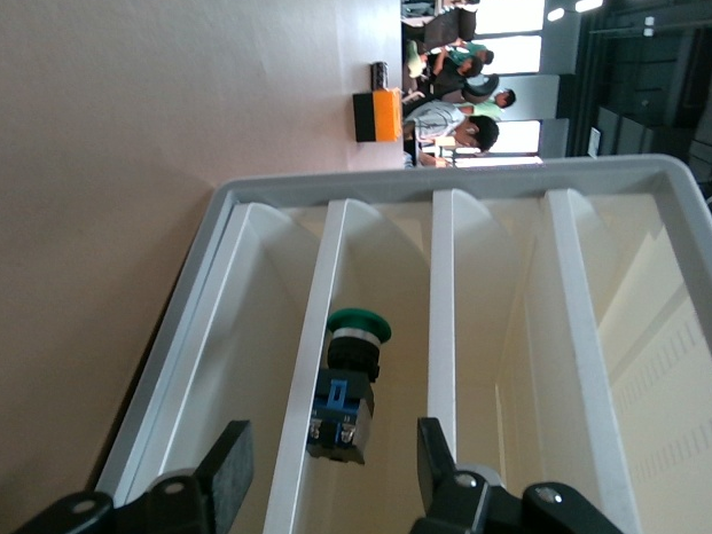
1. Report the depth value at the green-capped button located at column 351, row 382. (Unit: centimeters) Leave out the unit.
22.2
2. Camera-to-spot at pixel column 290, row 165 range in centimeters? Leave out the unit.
44.4
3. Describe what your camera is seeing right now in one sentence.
My black gripper fingers are over a divided grey and white bin holding a green-topped push button with a dark body, with a plain surface beside it and people in the background of a large room.
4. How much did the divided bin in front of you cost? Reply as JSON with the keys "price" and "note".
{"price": null, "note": "The photo doesn't show what the bin cost, so I can't tell."}
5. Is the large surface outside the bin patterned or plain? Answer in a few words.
Plain, with no pattern.
